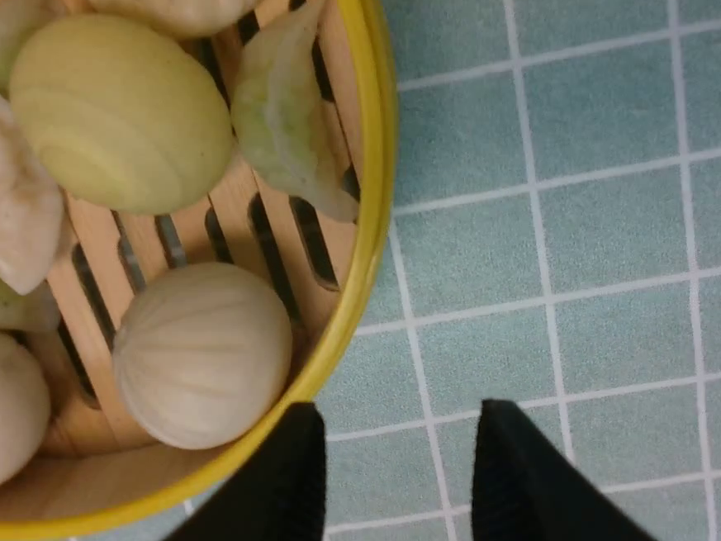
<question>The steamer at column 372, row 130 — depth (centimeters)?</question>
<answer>Close to 16.9 cm.</answer>
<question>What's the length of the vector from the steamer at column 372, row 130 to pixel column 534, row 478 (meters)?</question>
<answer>My estimate is 0.099 m.</answer>
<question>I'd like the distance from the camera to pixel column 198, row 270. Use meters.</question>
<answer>Approximately 0.196 m.</answer>
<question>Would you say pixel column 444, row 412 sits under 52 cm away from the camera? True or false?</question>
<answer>True</answer>
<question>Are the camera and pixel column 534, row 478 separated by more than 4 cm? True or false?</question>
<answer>True</answer>
